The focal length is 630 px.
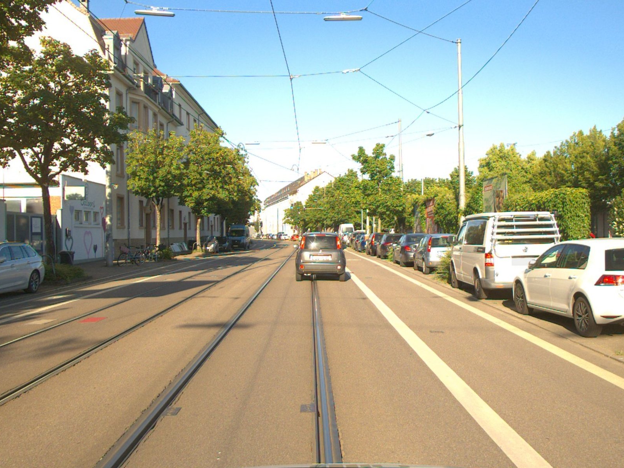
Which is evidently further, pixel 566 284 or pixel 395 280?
pixel 395 280

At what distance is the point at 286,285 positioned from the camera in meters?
18.6

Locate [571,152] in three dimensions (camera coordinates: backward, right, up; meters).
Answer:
(-59.42, 24.69, 7.37)

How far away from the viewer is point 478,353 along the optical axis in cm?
827

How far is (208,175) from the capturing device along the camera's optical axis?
51.7 m

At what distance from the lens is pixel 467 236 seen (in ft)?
55.1

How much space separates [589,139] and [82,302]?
55.1 m

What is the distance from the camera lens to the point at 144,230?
44.3 meters

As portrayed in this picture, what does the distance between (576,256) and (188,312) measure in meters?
7.19

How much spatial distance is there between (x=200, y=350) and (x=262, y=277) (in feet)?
45.4

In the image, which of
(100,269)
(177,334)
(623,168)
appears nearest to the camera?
(177,334)

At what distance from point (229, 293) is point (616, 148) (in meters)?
41.5

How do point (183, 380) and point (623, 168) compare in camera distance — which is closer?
point (183, 380)

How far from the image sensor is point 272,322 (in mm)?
10998

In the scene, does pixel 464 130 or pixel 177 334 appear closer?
pixel 177 334

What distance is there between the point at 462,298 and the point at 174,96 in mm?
46069

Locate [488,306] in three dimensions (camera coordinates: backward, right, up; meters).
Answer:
(-13.81, 3.89, -1.52)

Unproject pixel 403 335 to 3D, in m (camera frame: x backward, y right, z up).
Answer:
(-9.64, 1.41, -1.49)

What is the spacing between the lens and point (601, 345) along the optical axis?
350 inches

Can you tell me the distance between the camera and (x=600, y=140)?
55.0 metres

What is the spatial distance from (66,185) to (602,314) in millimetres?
27275

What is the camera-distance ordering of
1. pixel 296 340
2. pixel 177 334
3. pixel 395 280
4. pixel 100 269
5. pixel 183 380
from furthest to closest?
pixel 100 269 → pixel 395 280 → pixel 177 334 → pixel 296 340 → pixel 183 380

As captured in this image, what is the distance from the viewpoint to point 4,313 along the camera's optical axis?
13.8 m
